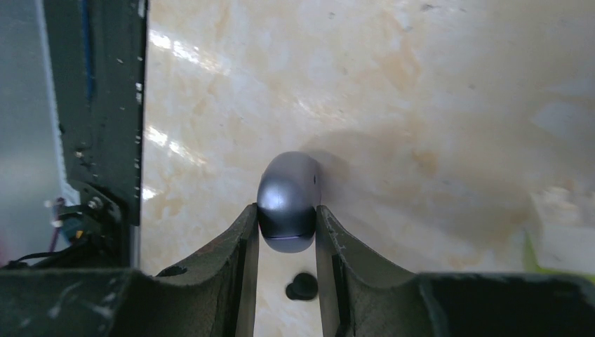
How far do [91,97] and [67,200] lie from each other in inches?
6.65

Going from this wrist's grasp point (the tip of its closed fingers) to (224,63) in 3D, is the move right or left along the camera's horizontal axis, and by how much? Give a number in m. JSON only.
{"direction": "left", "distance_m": 0.043}

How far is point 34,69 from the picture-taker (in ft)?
0.98

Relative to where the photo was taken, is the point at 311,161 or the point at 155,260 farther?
the point at 155,260

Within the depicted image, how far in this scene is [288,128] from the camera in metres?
0.19

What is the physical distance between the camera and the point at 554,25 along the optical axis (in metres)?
0.12

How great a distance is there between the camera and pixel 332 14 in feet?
0.51

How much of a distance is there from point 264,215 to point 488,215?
0.366 ft

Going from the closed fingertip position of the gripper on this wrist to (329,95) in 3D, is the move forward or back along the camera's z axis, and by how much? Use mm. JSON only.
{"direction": "forward", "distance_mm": 20}

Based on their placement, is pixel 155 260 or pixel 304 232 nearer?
pixel 304 232

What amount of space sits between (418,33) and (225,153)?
0.477 feet

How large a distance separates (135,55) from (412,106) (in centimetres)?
20.6

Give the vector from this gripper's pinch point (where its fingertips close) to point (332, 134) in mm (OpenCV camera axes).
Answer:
(24, -41, 27)

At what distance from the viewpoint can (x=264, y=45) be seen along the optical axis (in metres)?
0.18

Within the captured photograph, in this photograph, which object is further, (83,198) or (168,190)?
(83,198)

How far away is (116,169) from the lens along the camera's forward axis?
29.2 centimetres

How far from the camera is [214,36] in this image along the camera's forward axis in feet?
0.63

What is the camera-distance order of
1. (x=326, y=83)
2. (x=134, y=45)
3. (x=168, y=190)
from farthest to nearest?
(x=168, y=190) → (x=134, y=45) → (x=326, y=83)

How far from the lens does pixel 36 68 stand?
0.30 metres

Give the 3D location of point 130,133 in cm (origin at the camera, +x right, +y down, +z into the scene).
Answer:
(-14.7, -3.2, 26.4)

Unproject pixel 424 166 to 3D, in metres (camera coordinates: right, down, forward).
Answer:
(0.066, -0.002, 0.158)

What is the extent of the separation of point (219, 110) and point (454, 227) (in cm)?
16.4

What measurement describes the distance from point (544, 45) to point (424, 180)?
0.248ft

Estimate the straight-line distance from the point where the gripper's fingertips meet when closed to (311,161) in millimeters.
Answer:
29

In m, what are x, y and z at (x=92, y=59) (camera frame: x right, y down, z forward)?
(-0.174, -0.094, 0.254)

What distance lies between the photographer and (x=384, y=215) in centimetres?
17.8

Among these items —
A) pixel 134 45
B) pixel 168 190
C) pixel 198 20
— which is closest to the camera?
pixel 198 20
